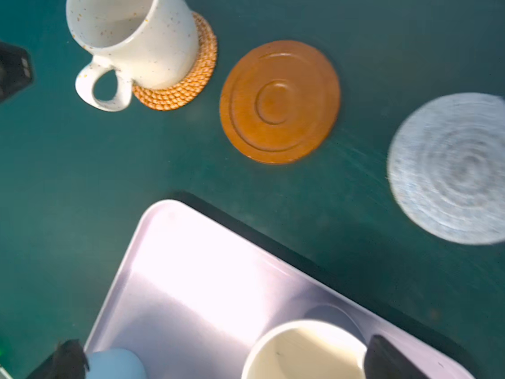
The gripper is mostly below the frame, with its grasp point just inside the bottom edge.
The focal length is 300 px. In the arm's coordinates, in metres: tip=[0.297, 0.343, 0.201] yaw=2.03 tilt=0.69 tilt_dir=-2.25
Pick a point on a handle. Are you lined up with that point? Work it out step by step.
Handle: pixel (99, 67)
Spot straight below the gripper: (282, 276)
Error right in the image ≈ -0.130 m
Error up in the image ≈ 0.161 m
Image right, in the arm's axes = (cos(yaw), sin(yaw)) = (cos(2.03), sin(2.03)) = (-0.443, 0.896)
Image up, in the arm's axes = (-sin(yaw), cos(yaw)) = (-0.896, -0.443)
Move = error right × image right + error up × image up = -0.130 × (-0.443, 0.896) + 0.161 × (-0.896, -0.443) = (-0.087, -0.188) m
Target = tip + move = (0.297, 0.343) + (-0.087, -0.188) = (0.210, 0.155) m
Distance to move = √((-0.087)² + (-0.188)²) = 0.207 m
Lined up (within 0.02 m)? 0.207 ≥ 0.02, so no
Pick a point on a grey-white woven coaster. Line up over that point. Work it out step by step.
Grey-white woven coaster: pixel (471, 164)
Spot straight below the gripper: (282, 276)
Error right in the image ≈ 0.146 m
Error up in the image ≈ 0.083 m
Image right, in the arm's axes = (cos(yaw), sin(yaw)) = (cos(2.03), sin(2.03)) = (-0.443, 0.896)
Image up, in the arm's axes = (-sin(yaw), cos(yaw)) = (-0.896, -0.443)
Move = error right × image right + error up × image up = 0.146 × (-0.443, 0.896) + 0.083 × (-0.896, -0.443) = (-0.139, 0.094) m
Target = tip + move = (0.297, 0.343) + (-0.139, 0.094) = (0.158, 0.437) m
Distance to move = √((-0.139)² + 0.094²) = 0.168 m
Lined up already (within 0.02 m)? 0.168 ≥ 0.02, so no
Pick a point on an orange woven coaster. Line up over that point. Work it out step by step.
Orange woven coaster: pixel (159, 99)
Spot straight below the gripper: (282, 276)
Error right in the image ≈ -0.123 m
Error up in the image ≈ 0.169 m
Image right, in the arm's axes = (cos(yaw), sin(yaw)) = (cos(2.03), sin(2.03)) = (-0.443, 0.896)
Image up, in the arm's axes = (-sin(yaw), cos(yaw)) = (-0.896, -0.443)
Move = error right × image right + error up × image up = -0.123 × (-0.443, 0.896) + 0.169 × (-0.896, -0.443) = (-0.097, -0.185) m
Target = tip + move = (0.297, 0.343) + (-0.097, -0.185) = (0.200, 0.158) m
Distance to move = √((-0.097)² + (-0.185)²) = 0.209 m
Lined up already (within 0.02 m)? 0.209 ≥ 0.02, so no
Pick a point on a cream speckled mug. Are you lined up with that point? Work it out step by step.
Cream speckled mug: pixel (114, 5)
Spot straight below the gripper: (282, 276)
Error right in the image ≈ -0.132 m
Error up in the image ≈ 0.226 m
Image right, in the arm's axes = (cos(yaw), sin(yaw)) = (cos(2.03), sin(2.03)) = (-0.443, 0.896)
Image up, in the arm's axes = (-sin(yaw), cos(yaw)) = (-0.896, -0.443)
Move = error right × image right + error up × image up = -0.132 × (-0.443, 0.896) + 0.226 × (-0.896, -0.443) = (-0.144, -0.218) m
Target = tip + move = (0.297, 0.343) + (-0.144, -0.218) = (0.153, 0.125) m
Distance to move = √((-0.144)² + (-0.218)²) = 0.261 m
Lined up (within 0.02 m)? 0.261 ≥ 0.02, so no
